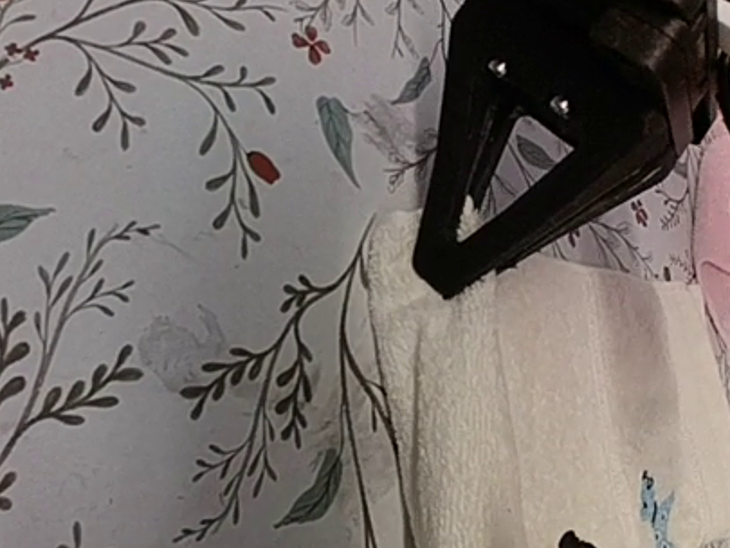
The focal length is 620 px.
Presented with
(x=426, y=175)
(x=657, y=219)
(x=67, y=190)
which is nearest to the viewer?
(x=67, y=190)

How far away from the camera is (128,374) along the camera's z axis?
13.6 centimetres

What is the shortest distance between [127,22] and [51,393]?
105 mm

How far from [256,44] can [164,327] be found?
9.6 centimetres

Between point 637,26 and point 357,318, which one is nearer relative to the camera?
point 637,26

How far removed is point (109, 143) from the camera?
0.480 ft

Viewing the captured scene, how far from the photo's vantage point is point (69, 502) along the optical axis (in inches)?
4.68

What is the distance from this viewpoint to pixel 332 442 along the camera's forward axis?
6.46 inches

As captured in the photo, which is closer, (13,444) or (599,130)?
(13,444)

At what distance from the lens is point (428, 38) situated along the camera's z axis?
23.9cm

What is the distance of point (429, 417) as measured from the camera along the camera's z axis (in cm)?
17.3

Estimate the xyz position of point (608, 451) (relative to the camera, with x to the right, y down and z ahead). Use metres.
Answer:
(0.092, 0.067, 0.213)

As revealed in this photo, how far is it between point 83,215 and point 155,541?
0.080m

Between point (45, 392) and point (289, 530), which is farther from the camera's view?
point (289, 530)

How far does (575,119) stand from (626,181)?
2.8 cm

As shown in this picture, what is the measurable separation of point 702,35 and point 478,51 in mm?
60

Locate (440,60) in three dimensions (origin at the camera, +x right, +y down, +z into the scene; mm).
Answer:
(31, -87, 239)

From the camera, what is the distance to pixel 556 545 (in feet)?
0.597

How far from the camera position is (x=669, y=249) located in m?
0.327

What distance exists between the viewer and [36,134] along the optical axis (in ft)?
0.442

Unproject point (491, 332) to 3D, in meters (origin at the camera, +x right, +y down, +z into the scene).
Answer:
(0.040, 0.018, 0.189)

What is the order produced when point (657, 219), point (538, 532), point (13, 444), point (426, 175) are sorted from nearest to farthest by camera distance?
1. point (13, 444)
2. point (538, 532)
3. point (426, 175)
4. point (657, 219)

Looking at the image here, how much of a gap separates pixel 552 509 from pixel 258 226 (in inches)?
5.14
